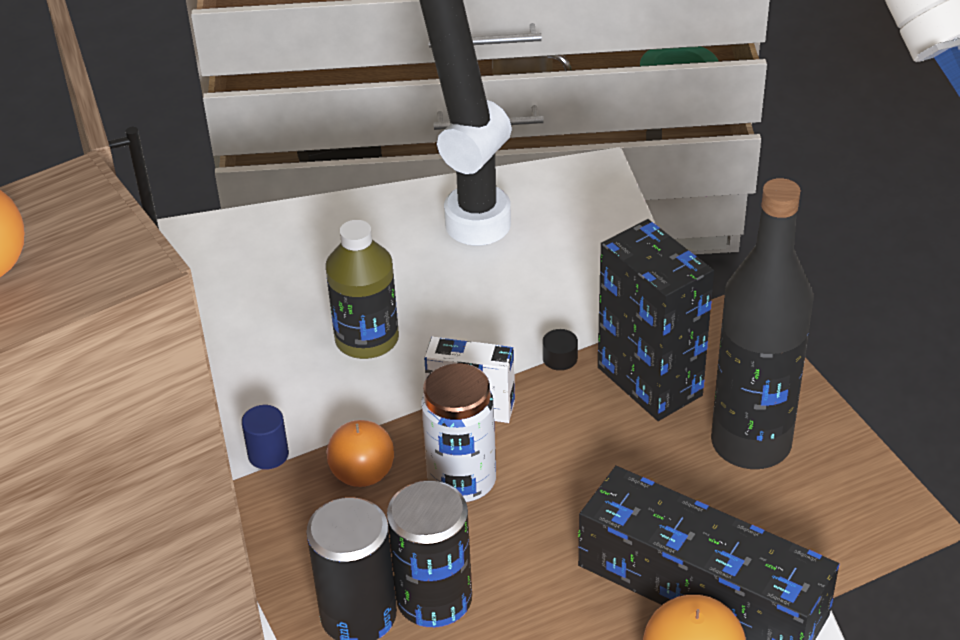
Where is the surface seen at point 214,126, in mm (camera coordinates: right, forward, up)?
(-376, 2352, 274)

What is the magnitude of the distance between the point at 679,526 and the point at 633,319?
0.225 metres

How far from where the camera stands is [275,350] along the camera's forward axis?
1675mm

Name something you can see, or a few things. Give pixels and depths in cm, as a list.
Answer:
- cap (560,349): 162.8 cm
- box (653,318): 150.9 cm

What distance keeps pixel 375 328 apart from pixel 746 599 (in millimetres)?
478

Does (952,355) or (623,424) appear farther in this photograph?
(952,355)

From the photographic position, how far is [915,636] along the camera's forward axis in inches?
86.98

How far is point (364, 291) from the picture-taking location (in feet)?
5.251

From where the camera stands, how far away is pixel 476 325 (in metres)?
1.693

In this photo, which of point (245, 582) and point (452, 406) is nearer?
point (245, 582)

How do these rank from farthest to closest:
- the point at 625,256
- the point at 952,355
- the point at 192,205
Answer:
the point at 192,205
the point at 952,355
the point at 625,256

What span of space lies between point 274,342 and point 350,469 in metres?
0.231

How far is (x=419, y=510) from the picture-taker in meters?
1.357

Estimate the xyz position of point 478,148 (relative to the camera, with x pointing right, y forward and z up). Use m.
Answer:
(-0.002, 1.687, 0.174)

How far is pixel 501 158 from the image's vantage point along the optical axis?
7.895ft

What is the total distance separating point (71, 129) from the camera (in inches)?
121.55

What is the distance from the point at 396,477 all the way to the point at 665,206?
111.5 cm

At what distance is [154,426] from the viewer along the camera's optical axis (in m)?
1.182
